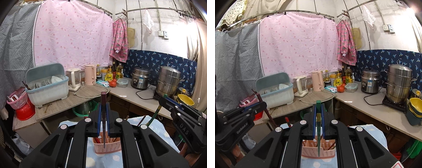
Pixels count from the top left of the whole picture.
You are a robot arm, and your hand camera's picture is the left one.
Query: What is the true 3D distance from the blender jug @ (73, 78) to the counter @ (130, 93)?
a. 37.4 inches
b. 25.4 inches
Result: b
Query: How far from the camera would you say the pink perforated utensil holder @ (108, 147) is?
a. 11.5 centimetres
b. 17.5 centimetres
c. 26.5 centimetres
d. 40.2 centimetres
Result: c
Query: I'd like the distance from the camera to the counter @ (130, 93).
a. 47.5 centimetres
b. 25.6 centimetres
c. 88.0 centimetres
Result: c
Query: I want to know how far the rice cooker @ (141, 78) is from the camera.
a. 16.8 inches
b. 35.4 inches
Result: b
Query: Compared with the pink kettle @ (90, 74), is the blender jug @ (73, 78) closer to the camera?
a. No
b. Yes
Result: b
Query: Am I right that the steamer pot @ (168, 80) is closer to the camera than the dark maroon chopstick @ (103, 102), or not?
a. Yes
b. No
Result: b
